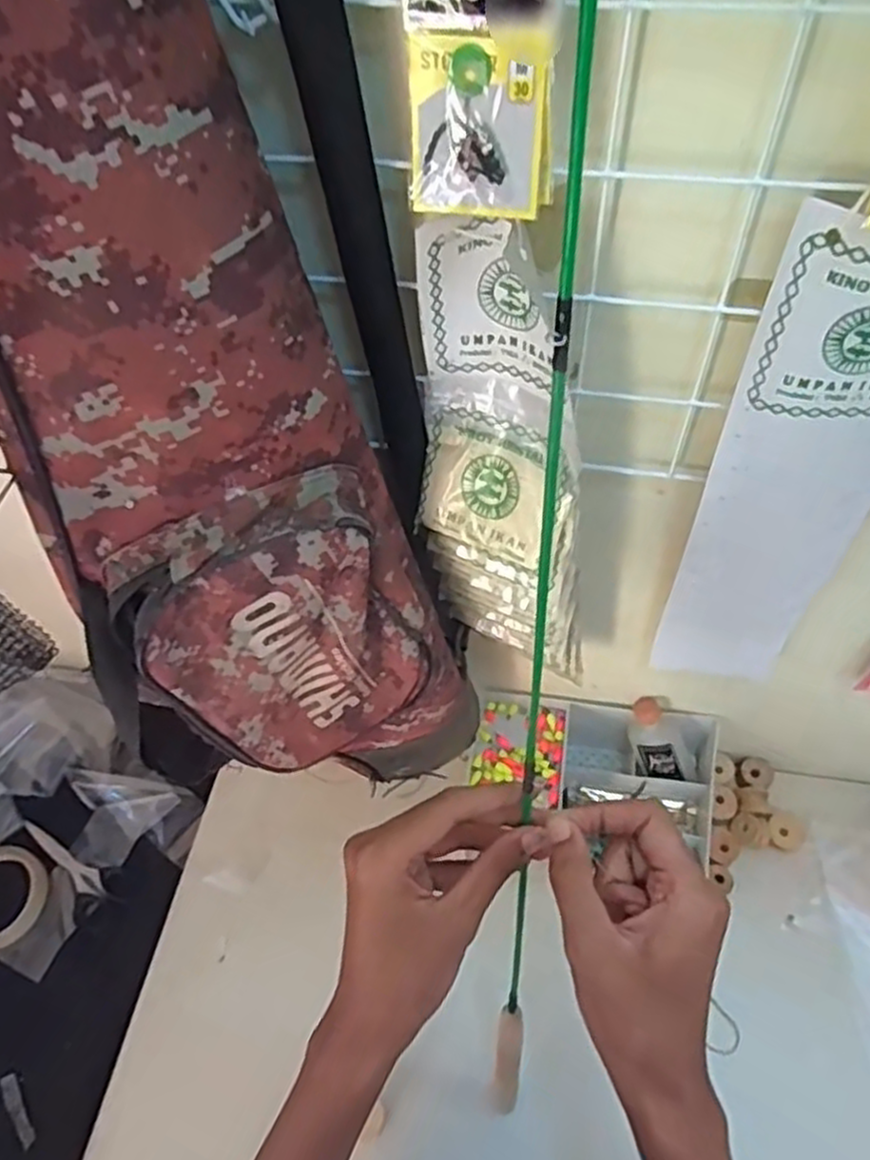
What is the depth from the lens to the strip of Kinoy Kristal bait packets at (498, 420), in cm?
45.1
